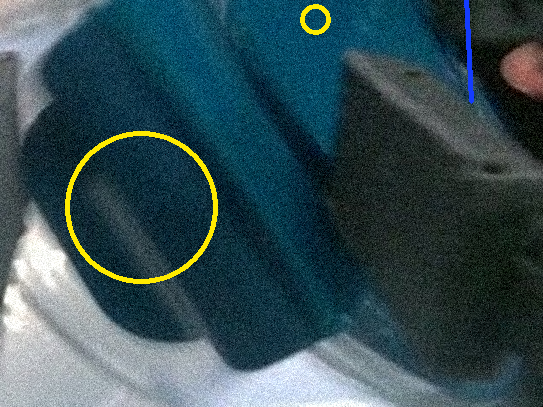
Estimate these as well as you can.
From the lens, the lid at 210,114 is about 11.1 centimeters away.
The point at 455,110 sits 9.9 centimeters from the camera.
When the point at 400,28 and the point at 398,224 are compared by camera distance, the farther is the point at 400,28.
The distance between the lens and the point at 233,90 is 12.0 centimeters.
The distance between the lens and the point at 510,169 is 8.9 centimeters.
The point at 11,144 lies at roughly 10.7 centimeters from the camera.
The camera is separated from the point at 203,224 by 11.5 centimeters.
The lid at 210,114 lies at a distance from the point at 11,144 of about 3.0 centimeters.
